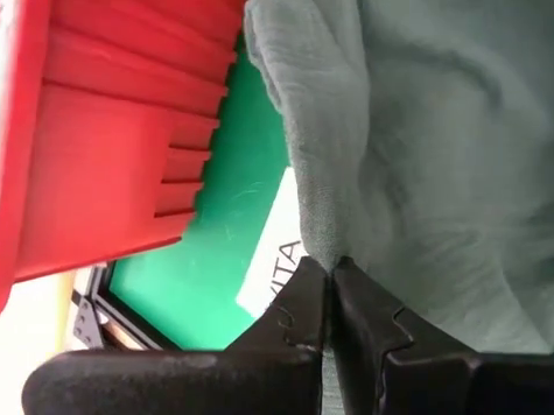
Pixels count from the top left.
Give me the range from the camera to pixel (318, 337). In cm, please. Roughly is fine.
6
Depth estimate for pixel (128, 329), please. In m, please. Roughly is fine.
0.46
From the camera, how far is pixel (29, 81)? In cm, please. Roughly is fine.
19
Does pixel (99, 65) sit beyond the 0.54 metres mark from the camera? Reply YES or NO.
NO
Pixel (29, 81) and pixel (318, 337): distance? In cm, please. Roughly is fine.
20
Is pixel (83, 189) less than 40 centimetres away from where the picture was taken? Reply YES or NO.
YES
